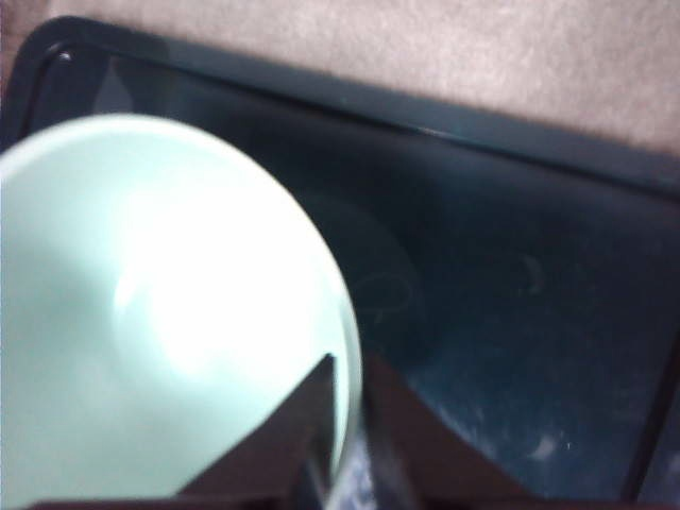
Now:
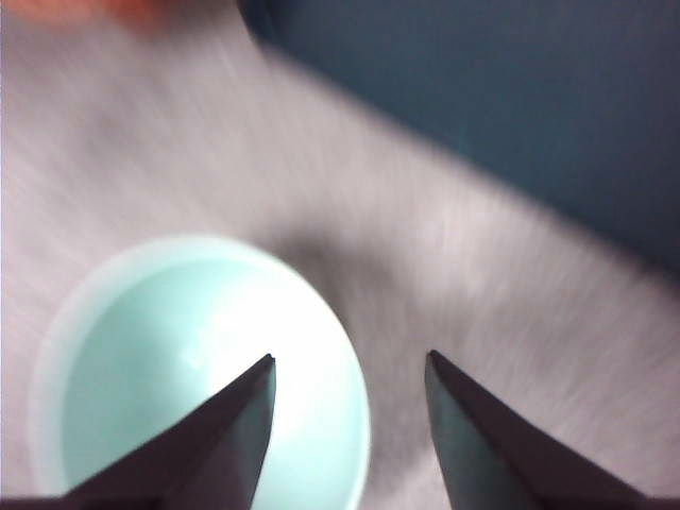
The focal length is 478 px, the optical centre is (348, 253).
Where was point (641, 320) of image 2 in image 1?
out of view
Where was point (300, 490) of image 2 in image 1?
out of view
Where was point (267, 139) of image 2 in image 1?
out of view
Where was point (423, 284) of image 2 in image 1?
out of view
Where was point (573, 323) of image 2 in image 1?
out of view
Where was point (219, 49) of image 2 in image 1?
out of view
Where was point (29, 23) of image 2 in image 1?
out of view
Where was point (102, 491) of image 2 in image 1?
on the gripper
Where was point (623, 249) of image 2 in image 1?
out of view
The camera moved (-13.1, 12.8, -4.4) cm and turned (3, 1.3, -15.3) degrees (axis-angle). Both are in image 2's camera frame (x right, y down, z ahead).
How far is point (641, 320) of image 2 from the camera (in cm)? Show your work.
Match in image 1: out of view, so can't triangulate
Depth by eye ≈ 18.7 cm
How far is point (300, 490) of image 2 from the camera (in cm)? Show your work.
Match in image 1: out of view, so can't triangulate
Depth by eye ≈ 18.8 cm
